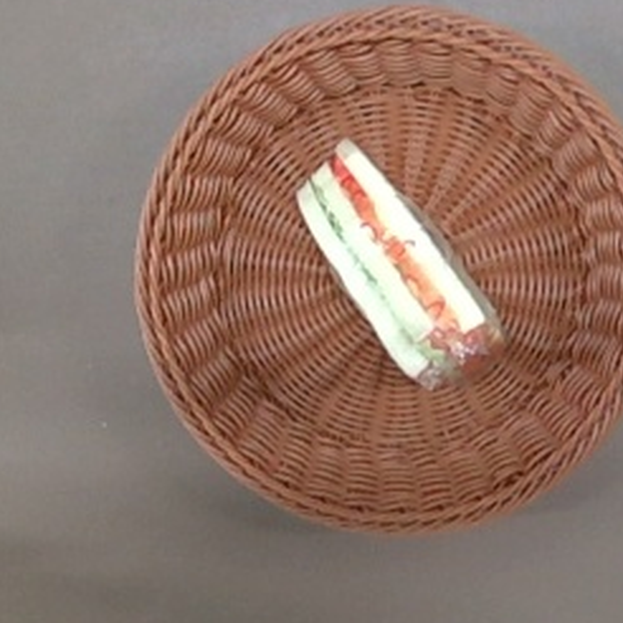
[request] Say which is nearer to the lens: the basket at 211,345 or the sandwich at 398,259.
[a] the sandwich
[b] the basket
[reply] a
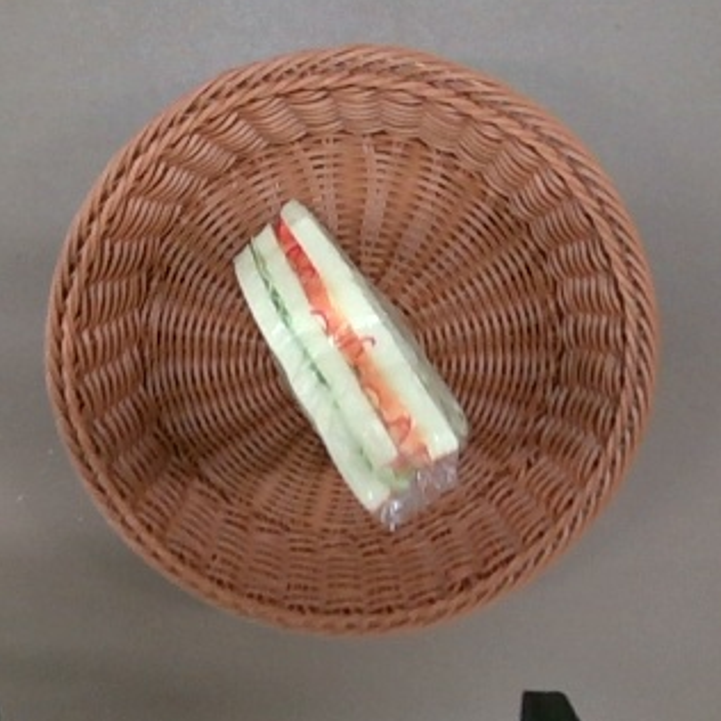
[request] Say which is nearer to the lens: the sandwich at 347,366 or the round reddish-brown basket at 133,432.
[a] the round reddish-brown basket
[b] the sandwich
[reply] b
